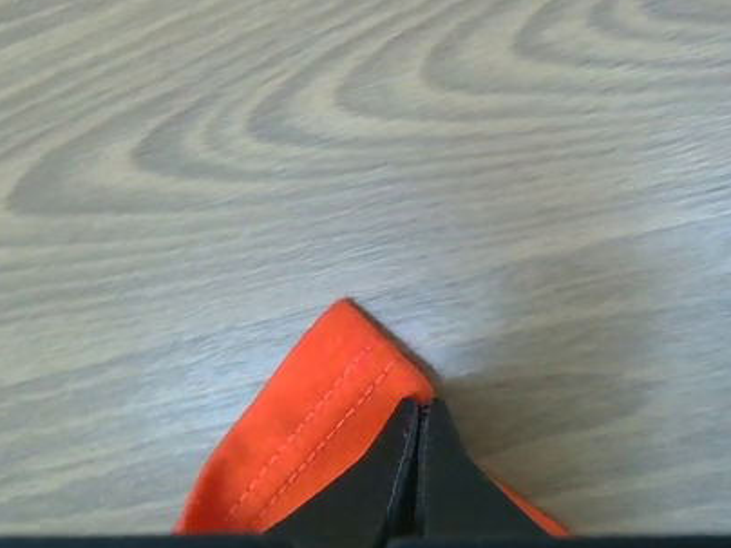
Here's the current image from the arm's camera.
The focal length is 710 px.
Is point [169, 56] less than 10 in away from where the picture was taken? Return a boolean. True
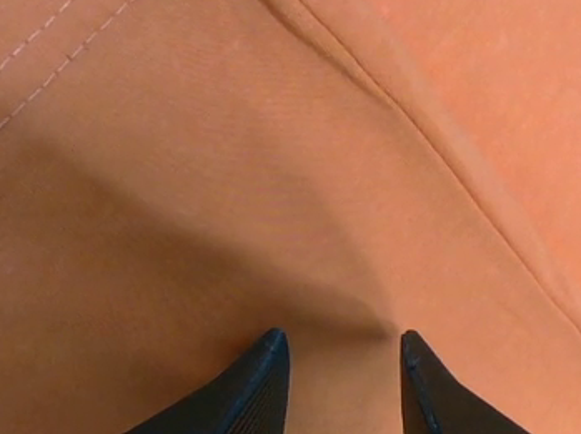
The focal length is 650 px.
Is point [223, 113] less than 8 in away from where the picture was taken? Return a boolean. True
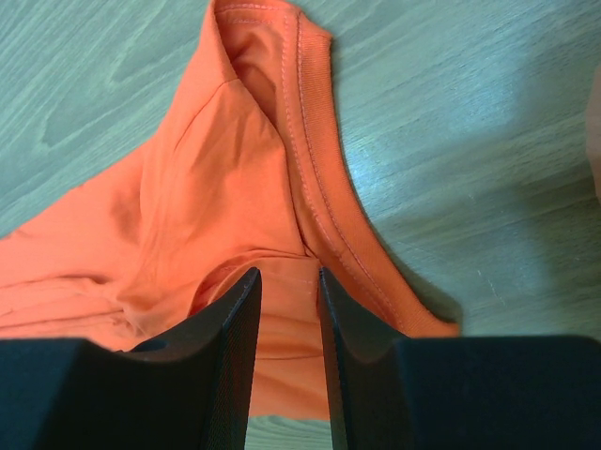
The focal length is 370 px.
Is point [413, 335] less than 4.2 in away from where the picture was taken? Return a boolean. False
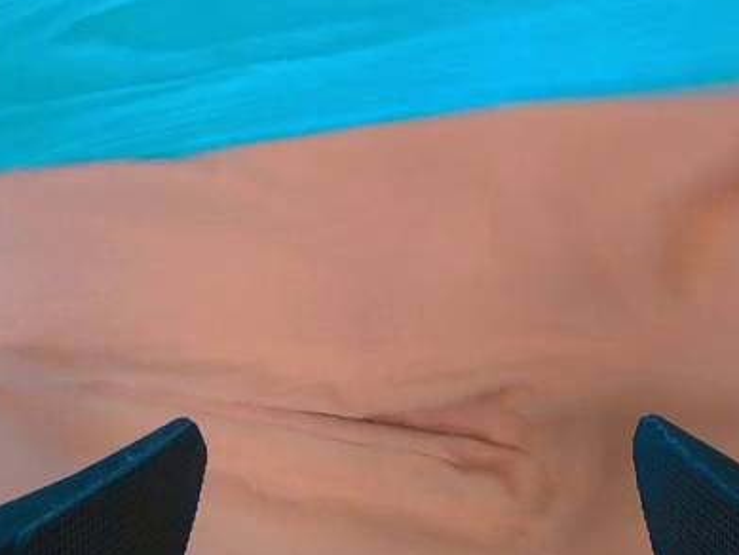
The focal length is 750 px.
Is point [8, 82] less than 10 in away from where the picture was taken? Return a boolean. False
